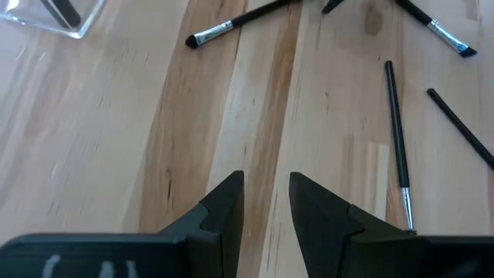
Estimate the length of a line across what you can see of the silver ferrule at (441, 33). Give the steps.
True span ≈ 4.0 cm
Endpoints: (429, 23), (464, 50)
Span in pixels = √((464 − 429)² + (50 − 23)²) = 44 px
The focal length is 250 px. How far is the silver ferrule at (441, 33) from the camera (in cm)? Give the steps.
Distance = focal length × true span / span in pixels = 250 × 4.0 / 44 = 22.7 cm
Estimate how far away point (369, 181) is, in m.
0.185
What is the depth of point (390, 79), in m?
0.204
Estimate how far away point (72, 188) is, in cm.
14.6
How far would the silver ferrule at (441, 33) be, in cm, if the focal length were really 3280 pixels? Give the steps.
Distance = focal length × true span / span in pixels = 3280 × 4.0 / 44 = 298.2 cm
